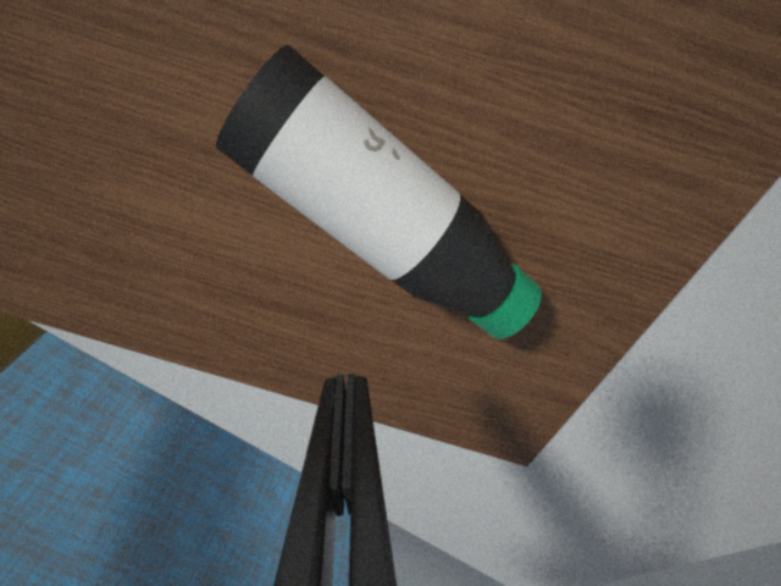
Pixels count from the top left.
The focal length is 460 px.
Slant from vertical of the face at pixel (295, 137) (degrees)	66°
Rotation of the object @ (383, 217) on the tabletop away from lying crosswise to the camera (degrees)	39°
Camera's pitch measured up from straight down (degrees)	38°
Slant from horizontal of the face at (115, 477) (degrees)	90°
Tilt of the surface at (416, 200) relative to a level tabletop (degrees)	49°
